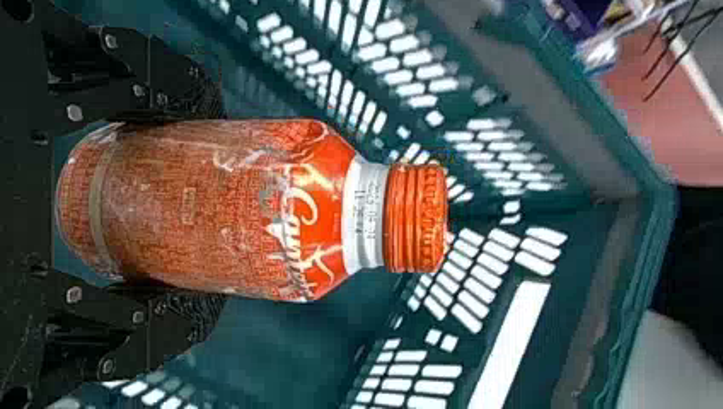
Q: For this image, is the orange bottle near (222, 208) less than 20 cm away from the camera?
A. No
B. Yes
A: B
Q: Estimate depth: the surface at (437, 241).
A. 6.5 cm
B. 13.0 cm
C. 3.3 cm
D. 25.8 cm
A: B
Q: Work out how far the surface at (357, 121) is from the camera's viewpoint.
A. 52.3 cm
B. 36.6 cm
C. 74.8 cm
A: B
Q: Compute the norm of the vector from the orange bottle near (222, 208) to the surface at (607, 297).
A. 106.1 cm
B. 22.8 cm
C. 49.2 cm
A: B
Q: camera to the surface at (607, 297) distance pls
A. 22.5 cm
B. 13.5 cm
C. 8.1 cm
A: A
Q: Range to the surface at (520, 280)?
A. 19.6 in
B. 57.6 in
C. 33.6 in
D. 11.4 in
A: D
